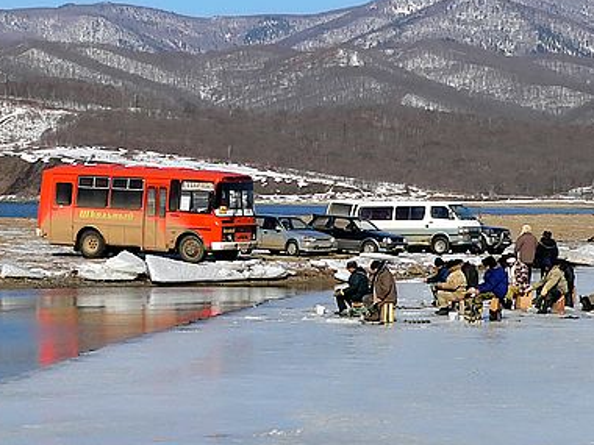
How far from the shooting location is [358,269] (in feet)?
97.5

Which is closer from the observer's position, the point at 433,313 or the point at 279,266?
the point at 433,313

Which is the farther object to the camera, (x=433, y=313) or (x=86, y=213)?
(x=86, y=213)

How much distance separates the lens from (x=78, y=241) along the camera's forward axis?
49999mm

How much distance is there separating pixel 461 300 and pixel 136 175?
21.0 metres

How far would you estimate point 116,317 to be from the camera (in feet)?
104

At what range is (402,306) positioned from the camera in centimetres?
3308

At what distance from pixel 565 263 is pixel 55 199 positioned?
22.7 metres

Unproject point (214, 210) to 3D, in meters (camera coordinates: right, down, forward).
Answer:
(-2.52, -0.38, 48.85)

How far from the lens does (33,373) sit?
2155cm

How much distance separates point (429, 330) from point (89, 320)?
7124mm

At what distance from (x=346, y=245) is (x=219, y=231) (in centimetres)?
949

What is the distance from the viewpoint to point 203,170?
50.0 metres

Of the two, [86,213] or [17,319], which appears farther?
[86,213]

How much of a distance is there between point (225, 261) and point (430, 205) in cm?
1368

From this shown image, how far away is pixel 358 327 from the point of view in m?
28.2

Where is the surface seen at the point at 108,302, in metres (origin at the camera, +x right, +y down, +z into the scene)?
(-4.29, 1.83, 36.21)

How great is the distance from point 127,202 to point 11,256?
15.9 ft

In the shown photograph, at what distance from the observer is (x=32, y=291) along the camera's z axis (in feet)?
132

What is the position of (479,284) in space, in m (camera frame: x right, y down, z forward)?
(3.66, 1.25, 31.21)

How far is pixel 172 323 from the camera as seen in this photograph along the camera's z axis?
30.1 m
